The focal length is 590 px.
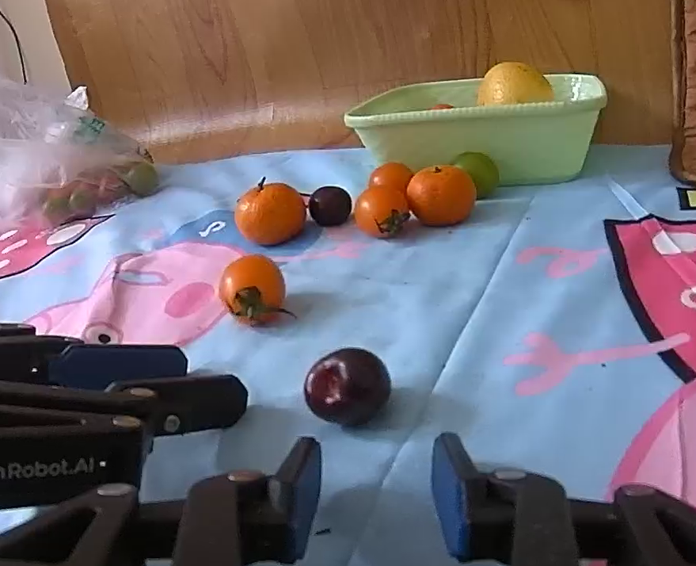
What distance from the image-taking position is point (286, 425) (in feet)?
0.638

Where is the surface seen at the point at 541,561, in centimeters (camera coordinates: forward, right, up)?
(6.6, 2.4, -3.5)

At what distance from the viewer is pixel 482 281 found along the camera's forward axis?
25.0 centimetres

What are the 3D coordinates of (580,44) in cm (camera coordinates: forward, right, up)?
(43.4, 18.9, 19.9)

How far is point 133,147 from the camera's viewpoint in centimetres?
57.3

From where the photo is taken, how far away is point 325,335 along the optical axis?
23.9 centimetres

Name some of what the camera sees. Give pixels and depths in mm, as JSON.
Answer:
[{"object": "green fruit", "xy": [480, 170], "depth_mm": 332}, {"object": "plum", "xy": [349, 386], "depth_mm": 177}, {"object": "basin", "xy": [547, 144], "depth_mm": 331}, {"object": "bag", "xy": [32, 152], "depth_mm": 497}]

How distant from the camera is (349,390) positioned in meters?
0.177

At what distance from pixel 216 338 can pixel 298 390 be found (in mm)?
65

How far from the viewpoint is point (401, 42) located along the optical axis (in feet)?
1.654

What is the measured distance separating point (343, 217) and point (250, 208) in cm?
5.5

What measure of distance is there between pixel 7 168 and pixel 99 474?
0.479 meters

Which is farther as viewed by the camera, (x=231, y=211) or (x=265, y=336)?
(x=231, y=211)

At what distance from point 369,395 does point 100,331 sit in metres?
0.167

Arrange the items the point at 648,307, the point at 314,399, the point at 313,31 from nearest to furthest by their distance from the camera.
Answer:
the point at 314,399
the point at 648,307
the point at 313,31

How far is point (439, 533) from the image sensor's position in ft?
0.463

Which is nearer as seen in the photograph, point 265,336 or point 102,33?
point 265,336

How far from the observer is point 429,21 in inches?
18.96
